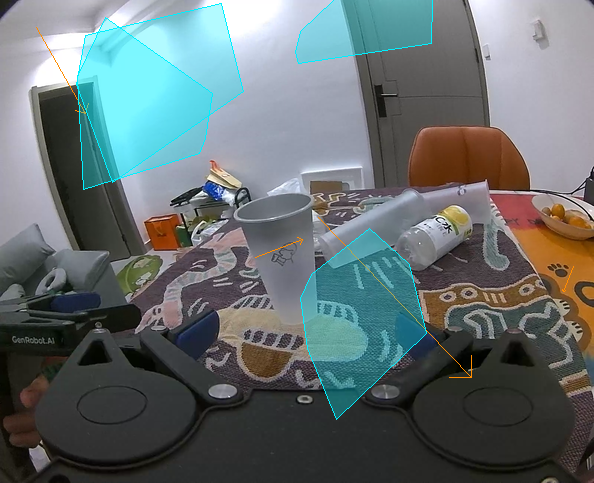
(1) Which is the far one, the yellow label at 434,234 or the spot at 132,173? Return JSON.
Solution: {"estimate": "spot at 132,173"}
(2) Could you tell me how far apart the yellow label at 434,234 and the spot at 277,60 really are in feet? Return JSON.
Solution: {"estimate_ft": 6.2}
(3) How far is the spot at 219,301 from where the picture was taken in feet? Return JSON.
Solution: {"estimate_ft": 1.3}
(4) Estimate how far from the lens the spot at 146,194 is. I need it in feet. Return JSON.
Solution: {"estimate_ft": 8.3}
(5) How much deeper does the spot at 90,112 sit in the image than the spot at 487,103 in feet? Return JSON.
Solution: {"estimate_ft": 1.9}
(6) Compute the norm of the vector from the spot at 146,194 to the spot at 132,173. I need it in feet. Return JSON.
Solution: {"estimate_ft": 1.0}
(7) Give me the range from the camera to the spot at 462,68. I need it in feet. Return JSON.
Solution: {"estimate_ft": 4.4}
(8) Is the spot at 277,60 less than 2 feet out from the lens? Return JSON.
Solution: {"estimate": false}
